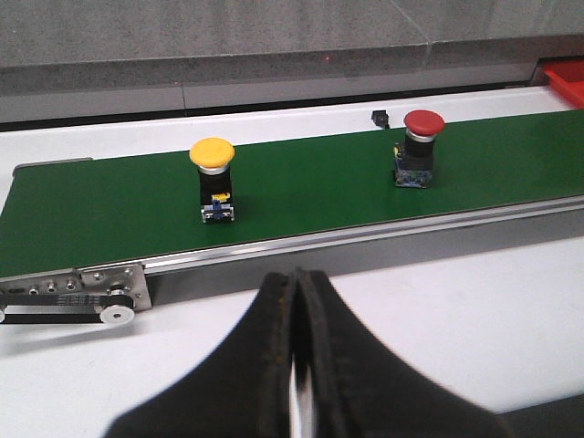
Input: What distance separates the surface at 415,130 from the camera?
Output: Around 42 centimeters.
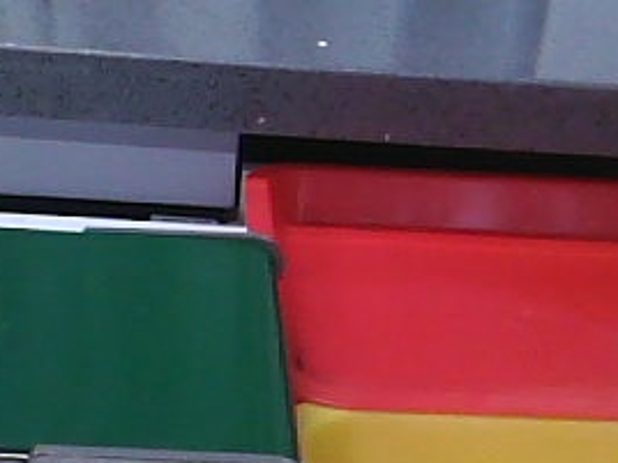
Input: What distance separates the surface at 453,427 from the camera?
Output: Around 42 centimeters.
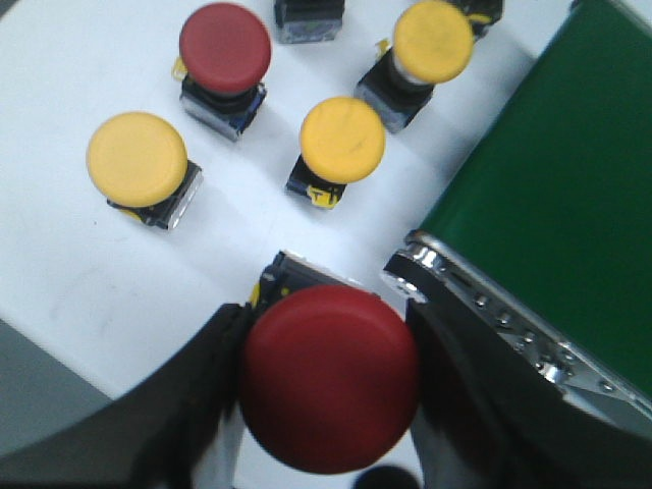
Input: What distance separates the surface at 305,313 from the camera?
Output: Around 10 centimeters.
